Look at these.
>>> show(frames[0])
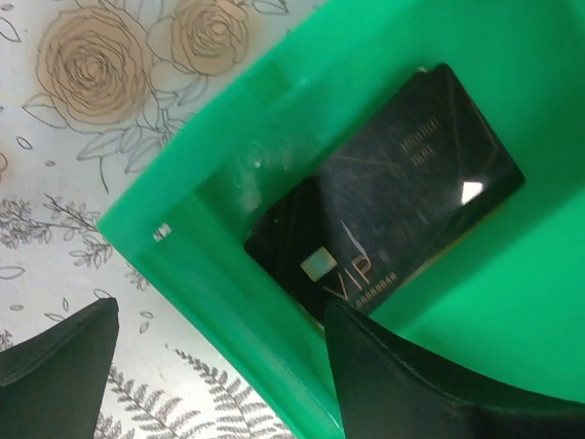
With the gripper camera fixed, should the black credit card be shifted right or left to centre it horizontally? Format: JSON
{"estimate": "left"}
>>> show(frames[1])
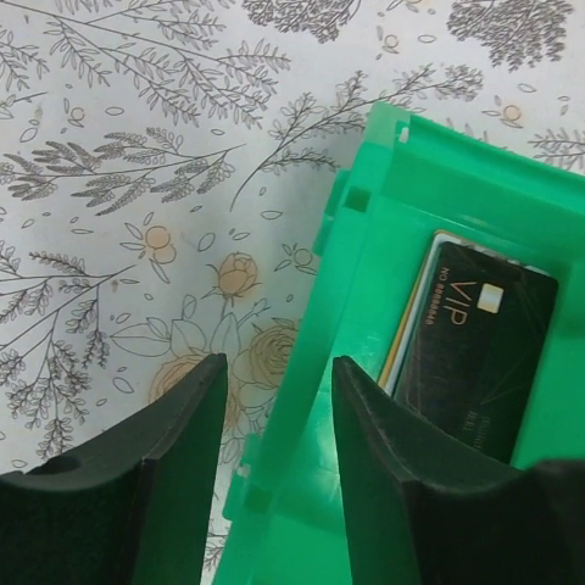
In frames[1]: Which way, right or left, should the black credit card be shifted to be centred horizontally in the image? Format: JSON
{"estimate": "left"}
